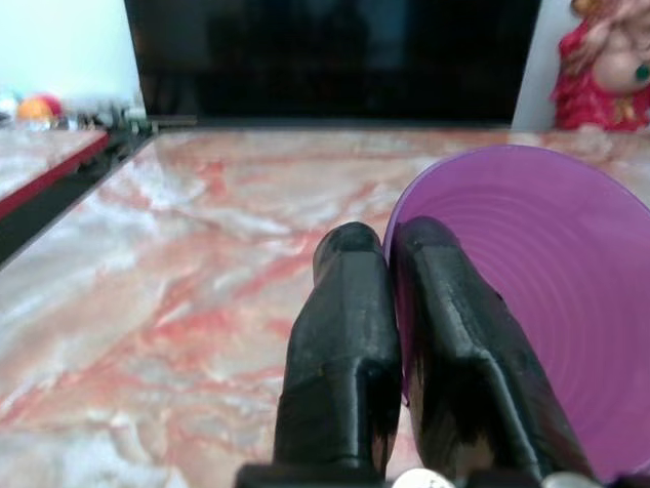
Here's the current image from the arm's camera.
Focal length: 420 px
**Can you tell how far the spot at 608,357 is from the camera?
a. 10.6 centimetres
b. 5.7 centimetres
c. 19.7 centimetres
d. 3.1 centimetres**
a

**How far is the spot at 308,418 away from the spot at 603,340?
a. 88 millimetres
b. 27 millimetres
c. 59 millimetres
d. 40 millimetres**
a

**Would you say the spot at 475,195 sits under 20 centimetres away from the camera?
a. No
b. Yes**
b

